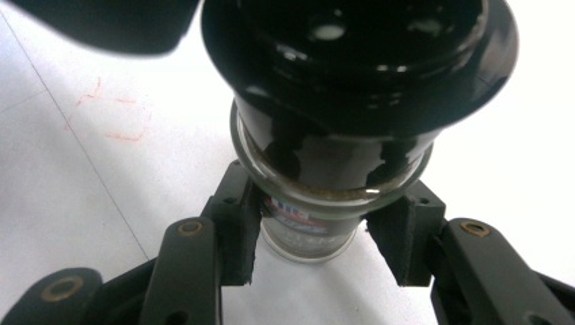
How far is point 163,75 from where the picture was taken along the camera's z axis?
0.543 feet

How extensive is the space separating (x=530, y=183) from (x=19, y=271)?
22.5 centimetres

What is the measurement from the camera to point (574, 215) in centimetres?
12.8

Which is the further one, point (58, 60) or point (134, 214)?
point (58, 60)

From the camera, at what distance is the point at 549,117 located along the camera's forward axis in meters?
0.152

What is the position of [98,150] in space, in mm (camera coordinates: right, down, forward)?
(-93, -6, 144)

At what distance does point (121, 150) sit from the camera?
14.4 centimetres

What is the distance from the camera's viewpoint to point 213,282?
0.166 feet

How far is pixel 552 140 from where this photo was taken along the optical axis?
145 mm

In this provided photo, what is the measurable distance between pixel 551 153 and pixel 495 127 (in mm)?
27

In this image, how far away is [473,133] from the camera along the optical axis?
14.7 centimetres

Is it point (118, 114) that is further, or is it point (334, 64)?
point (118, 114)

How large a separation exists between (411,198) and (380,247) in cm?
2.4

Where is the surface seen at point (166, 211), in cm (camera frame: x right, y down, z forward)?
(-5.3, 2.2, 13.0)

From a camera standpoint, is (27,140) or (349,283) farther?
(27,140)

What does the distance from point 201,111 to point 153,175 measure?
41 mm

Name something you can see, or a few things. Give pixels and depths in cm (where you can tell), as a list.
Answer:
- small glass jar (308, 233)
- lid (360, 61): 3.4 cm

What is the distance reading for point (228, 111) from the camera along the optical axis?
6.06 inches
